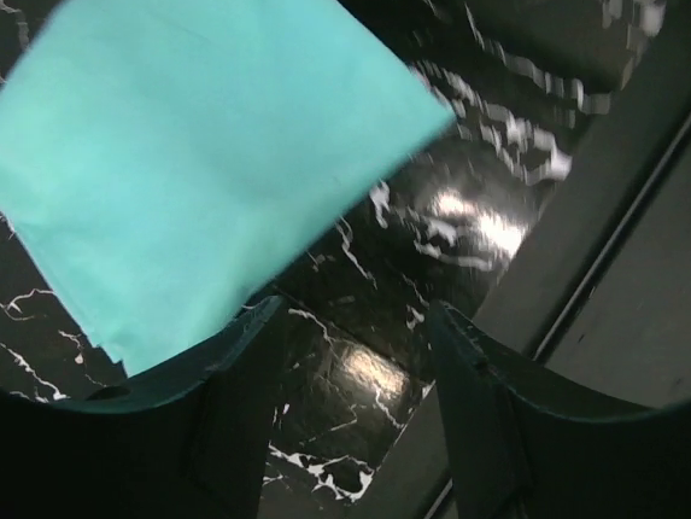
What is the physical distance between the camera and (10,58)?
307 millimetres

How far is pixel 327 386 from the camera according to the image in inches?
10.78

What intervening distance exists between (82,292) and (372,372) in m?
0.174

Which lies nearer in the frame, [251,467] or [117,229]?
[251,467]

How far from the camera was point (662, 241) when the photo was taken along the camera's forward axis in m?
0.230

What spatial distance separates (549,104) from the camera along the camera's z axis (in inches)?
9.42

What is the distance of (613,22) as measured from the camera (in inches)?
9.07

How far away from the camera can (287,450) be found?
28.2 cm

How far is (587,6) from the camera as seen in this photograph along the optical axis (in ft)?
0.763

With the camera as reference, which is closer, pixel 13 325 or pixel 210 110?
pixel 210 110

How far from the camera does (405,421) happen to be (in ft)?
0.870

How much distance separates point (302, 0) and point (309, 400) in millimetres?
218

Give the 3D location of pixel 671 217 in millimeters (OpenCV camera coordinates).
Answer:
(164, -21, 229)

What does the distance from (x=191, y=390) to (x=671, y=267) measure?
0.798ft

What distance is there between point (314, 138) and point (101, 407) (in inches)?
7.53

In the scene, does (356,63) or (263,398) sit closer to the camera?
(263,398)

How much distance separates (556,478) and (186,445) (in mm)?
49

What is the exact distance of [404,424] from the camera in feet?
0.871

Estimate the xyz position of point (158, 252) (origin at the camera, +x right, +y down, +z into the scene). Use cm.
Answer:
(-10.1, -0.4, 25.7)

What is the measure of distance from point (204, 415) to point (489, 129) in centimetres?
22.0

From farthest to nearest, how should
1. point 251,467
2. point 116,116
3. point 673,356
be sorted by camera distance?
point 116,116, point 673,356, point 251,467

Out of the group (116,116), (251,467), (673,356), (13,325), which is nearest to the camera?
(251,467)

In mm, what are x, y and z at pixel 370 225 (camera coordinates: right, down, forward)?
(14, -19, 263)
